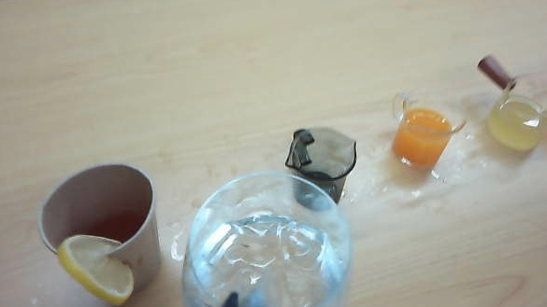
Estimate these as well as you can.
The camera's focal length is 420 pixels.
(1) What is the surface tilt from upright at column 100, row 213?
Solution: 8 degrees.
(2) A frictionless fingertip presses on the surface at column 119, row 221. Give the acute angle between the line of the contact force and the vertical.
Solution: 67 degrees.
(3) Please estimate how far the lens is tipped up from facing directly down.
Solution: 37 degrees.
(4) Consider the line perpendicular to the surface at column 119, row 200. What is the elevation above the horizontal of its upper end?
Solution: 6 degrees.
